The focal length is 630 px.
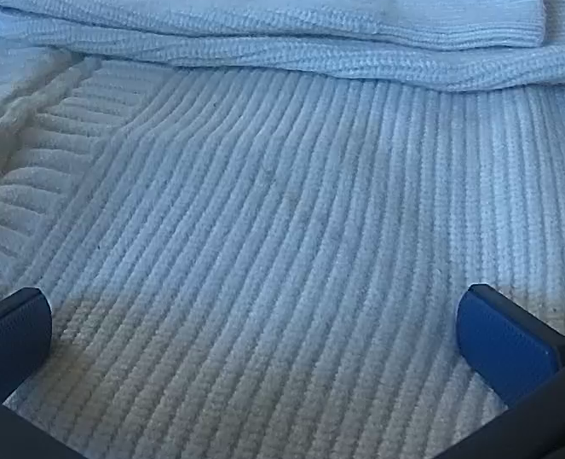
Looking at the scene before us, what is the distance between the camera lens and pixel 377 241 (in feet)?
0.53

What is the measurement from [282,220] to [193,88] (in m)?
0.07

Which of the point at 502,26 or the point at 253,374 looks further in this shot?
the point at 502,26

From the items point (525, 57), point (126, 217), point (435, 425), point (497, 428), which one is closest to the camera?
point (497, 428)

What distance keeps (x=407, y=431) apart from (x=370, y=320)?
0.03 metres

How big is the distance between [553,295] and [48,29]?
207 mm

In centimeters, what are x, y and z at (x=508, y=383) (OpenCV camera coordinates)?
(4.2, 3.0, 11.3)

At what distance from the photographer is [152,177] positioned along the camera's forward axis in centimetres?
18.1

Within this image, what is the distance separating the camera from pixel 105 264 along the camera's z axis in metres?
0.16

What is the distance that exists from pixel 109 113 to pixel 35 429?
0.15 metres

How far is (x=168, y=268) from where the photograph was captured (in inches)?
6.19

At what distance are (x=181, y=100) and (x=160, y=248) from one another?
0.07 meters

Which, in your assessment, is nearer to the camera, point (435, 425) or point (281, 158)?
point (435, 425)

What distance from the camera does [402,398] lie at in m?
0.13

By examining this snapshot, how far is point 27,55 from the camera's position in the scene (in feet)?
0.77

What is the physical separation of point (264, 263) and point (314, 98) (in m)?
0.07

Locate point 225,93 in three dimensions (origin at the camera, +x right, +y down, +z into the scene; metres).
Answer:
(-0.019, -0.046, 0.214)

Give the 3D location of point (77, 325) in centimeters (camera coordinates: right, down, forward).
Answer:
(-4.8, 2.3, 14.4)

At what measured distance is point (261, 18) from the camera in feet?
0.73

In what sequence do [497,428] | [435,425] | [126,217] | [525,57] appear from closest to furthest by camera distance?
[497,428] → [435,425] → [126,217] → [525,57]

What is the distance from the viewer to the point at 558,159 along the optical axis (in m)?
0.18

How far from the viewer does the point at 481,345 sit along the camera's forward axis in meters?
0.13
